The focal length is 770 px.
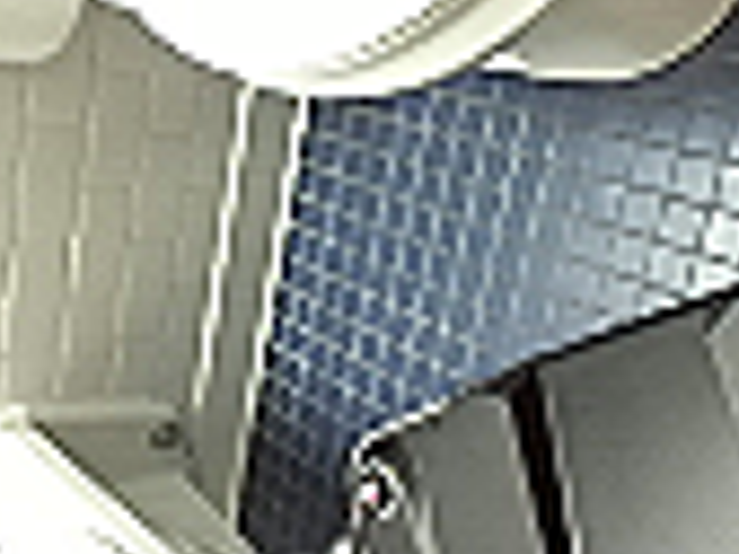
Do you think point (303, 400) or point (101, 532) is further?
point (303, 400)

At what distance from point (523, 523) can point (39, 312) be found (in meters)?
0.748

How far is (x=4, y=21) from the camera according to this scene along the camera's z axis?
0.813m

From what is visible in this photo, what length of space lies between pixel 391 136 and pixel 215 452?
64.6 centimetres

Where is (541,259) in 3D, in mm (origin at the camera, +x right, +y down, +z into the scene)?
(218, -22, 953)

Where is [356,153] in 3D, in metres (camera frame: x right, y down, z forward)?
(-0.017, -0.188, 1.175)

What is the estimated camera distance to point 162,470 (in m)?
1.279

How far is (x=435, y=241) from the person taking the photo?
3.524ft

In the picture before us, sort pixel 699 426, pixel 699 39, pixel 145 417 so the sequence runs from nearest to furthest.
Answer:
pixel 699 426 → pixel 699 39 → pixel 145 417

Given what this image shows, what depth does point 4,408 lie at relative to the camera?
1114 mm

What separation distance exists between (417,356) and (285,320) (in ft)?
0.971

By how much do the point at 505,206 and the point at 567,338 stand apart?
0.188 metres

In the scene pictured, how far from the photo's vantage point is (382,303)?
3.794ft

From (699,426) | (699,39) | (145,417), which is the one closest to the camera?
(699,426)

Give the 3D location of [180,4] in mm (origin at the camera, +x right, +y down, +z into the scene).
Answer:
(-156, -228, 654)

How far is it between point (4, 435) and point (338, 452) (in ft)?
1.534

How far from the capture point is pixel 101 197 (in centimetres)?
109.4

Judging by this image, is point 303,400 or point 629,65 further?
point 303,400

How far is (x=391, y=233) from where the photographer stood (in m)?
1.133

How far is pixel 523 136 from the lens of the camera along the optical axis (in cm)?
96.0

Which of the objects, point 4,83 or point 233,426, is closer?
point 4,83

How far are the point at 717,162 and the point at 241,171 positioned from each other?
0.719 metres

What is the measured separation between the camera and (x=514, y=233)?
0.978m
